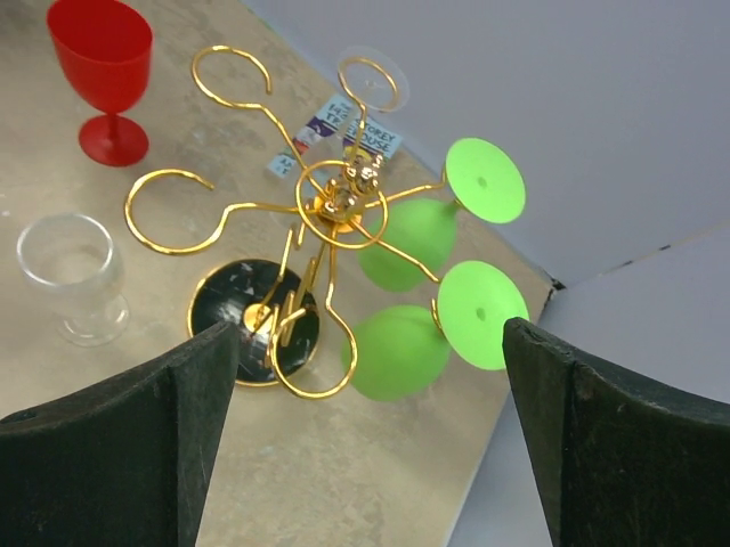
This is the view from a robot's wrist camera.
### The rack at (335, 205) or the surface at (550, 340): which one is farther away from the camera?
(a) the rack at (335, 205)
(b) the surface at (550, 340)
a

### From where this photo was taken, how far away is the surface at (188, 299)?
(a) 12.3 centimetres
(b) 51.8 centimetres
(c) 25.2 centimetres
b

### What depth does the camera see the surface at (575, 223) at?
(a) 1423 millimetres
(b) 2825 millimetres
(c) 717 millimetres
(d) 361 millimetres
c

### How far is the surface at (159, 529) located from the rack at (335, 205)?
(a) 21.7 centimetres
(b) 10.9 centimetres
a

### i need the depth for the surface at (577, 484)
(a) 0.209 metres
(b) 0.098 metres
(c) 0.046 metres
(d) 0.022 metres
b

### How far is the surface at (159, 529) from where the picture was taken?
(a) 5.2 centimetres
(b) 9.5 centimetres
b

